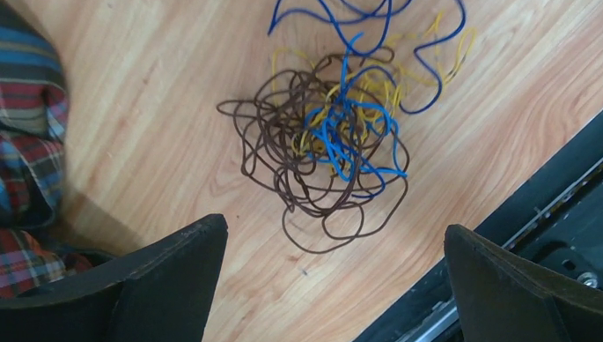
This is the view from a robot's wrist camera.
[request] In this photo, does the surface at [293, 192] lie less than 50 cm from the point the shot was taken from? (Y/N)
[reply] Y
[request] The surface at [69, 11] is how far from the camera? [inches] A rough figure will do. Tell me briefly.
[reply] The range from the camera to the surface at [69, 11] is 11 in.
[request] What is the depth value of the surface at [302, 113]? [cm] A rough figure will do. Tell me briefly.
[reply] The surface at [302, 113] is at a depth of 26 cm.
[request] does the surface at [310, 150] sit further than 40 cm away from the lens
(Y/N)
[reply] N
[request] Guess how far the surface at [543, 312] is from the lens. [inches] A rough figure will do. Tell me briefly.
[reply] From the lens, the surface at [543, 312] is about 3 in away.
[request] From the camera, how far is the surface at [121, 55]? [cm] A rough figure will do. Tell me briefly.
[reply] The z-distance from the camera to the surface at [121, 55] is 27 cm.
